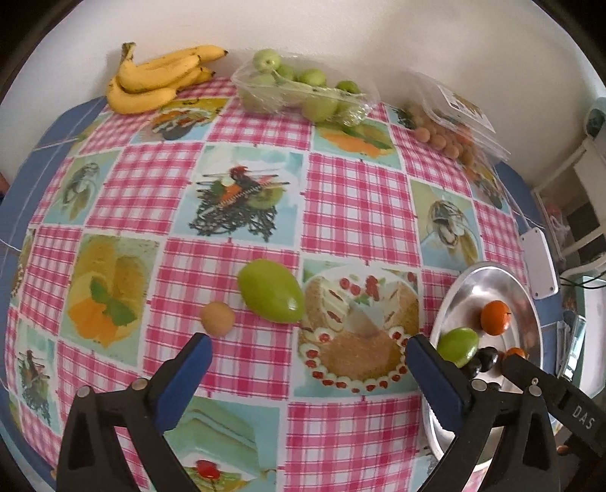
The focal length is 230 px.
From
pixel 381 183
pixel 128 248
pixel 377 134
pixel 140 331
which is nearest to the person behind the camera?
pixel 140 331

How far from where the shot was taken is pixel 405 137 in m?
0.298

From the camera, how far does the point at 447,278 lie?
0.218 m

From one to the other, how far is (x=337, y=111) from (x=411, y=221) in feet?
0.523

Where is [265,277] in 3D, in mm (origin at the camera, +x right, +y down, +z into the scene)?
(-28, 7, 154)

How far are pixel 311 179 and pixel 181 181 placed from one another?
0.451ft

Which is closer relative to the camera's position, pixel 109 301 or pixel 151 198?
pixel 109 301

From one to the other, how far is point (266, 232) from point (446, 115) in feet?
0.923

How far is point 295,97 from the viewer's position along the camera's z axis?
0.716ft

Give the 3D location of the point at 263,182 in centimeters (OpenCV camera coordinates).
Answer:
(-4.4, -8.4, 21.9)

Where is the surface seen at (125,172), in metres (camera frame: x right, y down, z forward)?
(-0.216, -0.112, 0.198)

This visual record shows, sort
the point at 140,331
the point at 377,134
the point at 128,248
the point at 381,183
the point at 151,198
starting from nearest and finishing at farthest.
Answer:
1. the point at 140,331
2. the point at 128,248
3. the point at 151,198
4. the point at 381,183
5. the point at 377,134

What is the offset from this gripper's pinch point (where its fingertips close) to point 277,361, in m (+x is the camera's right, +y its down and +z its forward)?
(-0.022, 0.038, 0.036)

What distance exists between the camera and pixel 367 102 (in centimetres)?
22.3

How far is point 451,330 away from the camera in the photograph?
18.0 cm

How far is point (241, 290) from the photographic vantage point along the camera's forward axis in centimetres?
15.7

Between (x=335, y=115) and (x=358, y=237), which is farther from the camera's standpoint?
(x=335, y=115)

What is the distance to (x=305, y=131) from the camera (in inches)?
9.98

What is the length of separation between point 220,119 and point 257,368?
29.2 centimetres

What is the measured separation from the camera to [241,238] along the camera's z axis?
195 mm

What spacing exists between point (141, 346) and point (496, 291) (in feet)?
1.235

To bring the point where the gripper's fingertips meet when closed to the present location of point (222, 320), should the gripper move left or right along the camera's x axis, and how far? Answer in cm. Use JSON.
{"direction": "left", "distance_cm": 5.9}

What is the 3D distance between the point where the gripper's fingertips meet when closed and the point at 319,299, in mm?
60

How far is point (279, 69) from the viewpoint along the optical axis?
0.253 metres

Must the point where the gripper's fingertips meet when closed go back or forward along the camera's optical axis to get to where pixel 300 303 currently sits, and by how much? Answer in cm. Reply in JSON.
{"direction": "forward", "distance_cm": 3.4}

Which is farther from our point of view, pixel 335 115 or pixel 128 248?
pixel 335 115

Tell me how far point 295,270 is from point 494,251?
280mm
